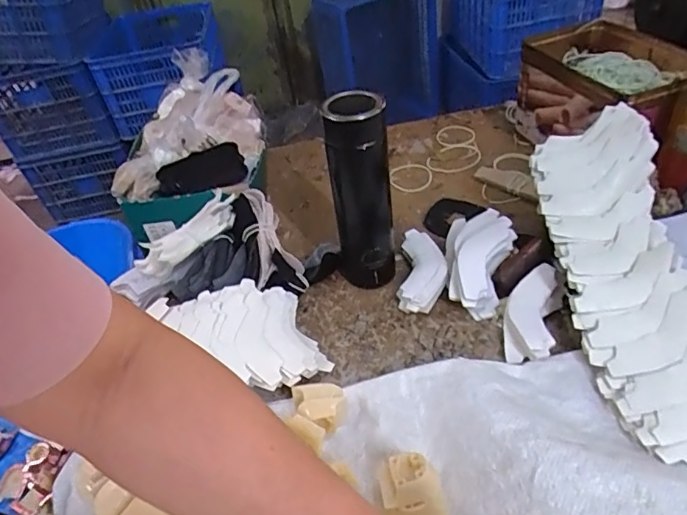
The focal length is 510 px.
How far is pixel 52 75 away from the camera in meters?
1.76

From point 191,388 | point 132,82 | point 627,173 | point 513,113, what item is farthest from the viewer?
point 132,82

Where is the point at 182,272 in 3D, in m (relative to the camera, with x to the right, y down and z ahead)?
(-0.190, 0.018, 0.598)

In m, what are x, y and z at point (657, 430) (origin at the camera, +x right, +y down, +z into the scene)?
(0.264, 0.146, 0.427)

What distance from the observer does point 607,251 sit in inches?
21.18

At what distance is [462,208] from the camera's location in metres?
0.72

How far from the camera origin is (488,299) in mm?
564

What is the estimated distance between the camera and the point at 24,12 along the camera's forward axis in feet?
5.23

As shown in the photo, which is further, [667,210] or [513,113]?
[513,113]

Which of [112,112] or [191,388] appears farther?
[112,112]

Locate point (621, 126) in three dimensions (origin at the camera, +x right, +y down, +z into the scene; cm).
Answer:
(32.9, -15.5, 60.0)

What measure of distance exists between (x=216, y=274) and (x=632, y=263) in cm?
44.9

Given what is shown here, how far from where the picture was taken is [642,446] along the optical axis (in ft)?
1.41

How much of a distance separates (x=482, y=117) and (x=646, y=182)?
0.35 m

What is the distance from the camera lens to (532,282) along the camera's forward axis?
1.860 feet

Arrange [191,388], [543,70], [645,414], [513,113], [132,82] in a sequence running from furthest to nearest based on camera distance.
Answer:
1. [132,82]
2. [513,113]
3. [543,70]
4. [645,414]
5. [191,388]

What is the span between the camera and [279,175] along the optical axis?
83.1cm

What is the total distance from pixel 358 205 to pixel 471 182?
28.2cm

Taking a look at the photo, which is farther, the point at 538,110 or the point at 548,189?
the point at 538,110

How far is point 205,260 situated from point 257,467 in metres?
0.37

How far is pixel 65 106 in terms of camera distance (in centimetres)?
180.8

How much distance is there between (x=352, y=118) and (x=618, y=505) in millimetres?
383

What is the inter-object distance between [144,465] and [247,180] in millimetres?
444
